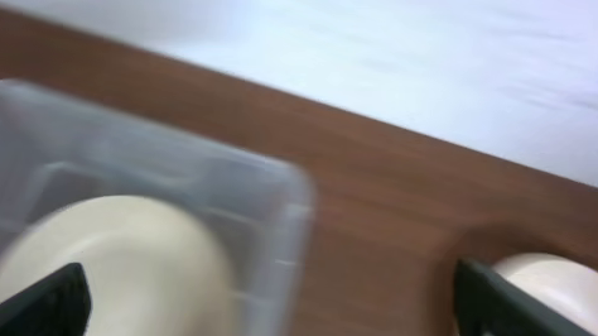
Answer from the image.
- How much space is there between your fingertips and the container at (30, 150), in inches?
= 14.9
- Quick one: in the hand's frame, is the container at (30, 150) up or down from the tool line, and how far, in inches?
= down 4.3
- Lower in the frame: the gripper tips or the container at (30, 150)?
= the gripper tips
